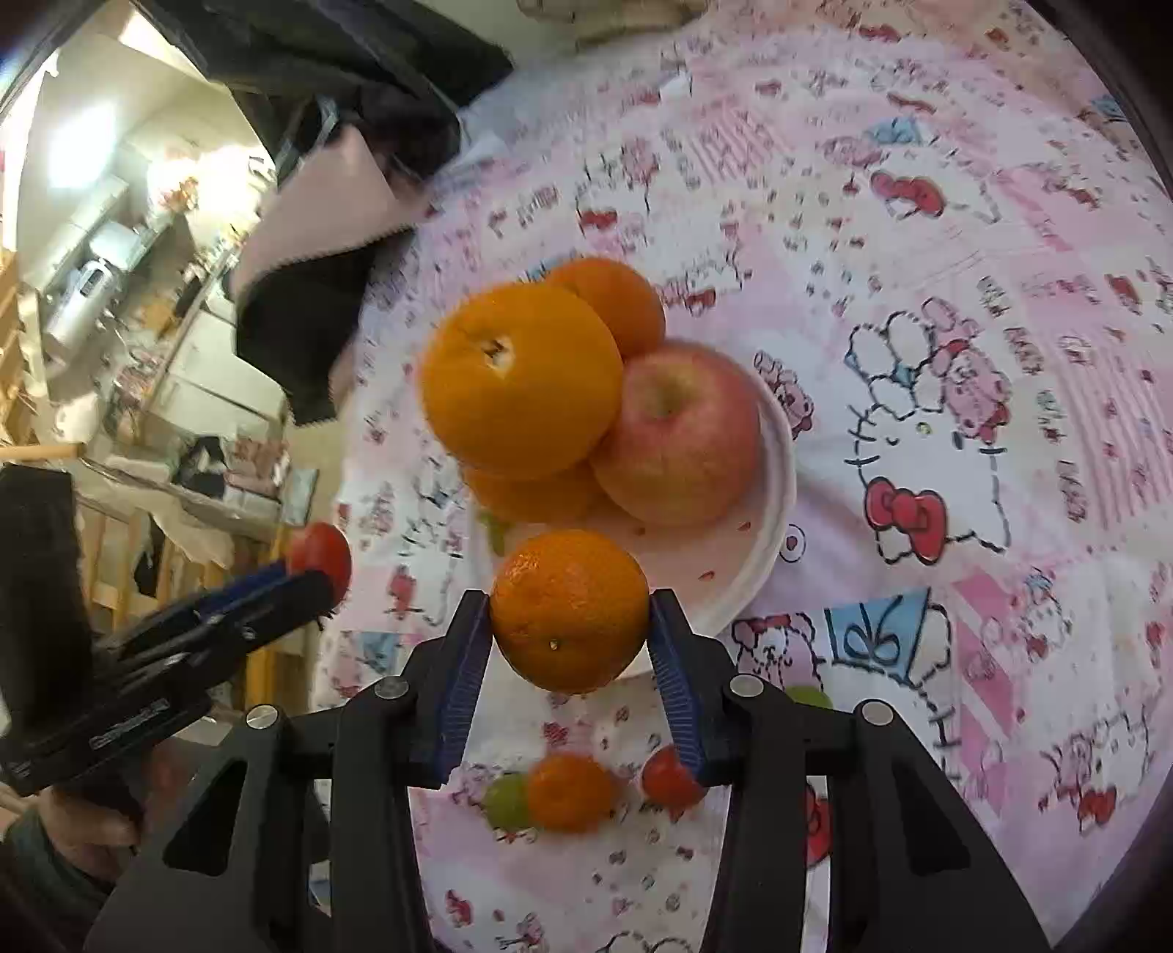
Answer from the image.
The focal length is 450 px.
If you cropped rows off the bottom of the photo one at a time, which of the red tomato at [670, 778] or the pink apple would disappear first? The red tomato.
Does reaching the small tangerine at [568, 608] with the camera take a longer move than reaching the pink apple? No.
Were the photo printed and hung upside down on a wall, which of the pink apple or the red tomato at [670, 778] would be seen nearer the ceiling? The red tomato.
